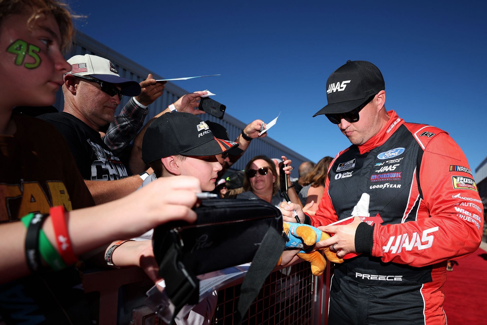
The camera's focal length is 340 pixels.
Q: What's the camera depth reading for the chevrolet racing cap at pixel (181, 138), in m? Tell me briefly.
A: That's 0.874 metres.
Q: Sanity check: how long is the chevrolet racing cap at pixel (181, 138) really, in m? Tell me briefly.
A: Around 0.246 metres long.
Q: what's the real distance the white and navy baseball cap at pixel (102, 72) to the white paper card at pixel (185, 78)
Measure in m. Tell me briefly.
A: Around 0.269 metres, point to point.
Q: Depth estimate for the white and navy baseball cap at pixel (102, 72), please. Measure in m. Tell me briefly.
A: It's 1.105 metres away.
